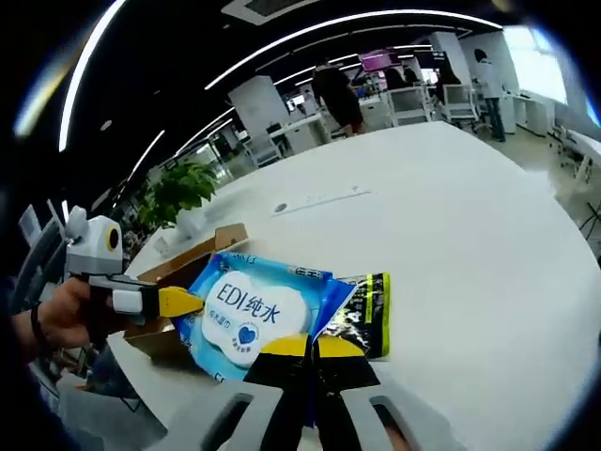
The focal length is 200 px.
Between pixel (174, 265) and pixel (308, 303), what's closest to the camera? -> pixel (308, 303)
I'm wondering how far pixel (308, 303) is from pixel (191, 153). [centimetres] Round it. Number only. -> 667
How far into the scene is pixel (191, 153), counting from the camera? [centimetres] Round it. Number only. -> 495
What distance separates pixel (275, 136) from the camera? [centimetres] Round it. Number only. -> 309
